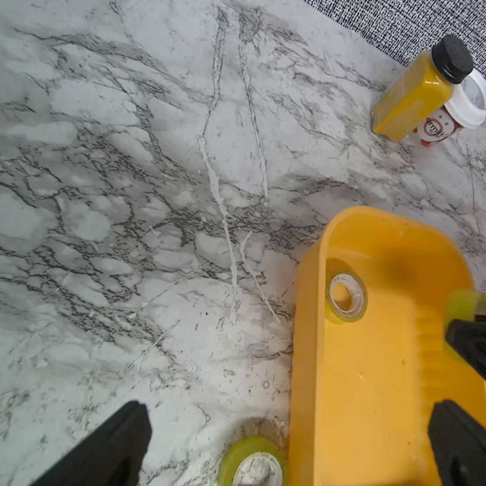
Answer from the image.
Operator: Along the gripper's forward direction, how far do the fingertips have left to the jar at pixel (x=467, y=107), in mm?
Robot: 282
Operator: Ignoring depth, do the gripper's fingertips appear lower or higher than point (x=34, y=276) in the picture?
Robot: lower
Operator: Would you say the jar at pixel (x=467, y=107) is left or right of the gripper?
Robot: right
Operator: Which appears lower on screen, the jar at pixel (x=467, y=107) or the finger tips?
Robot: the finger tips
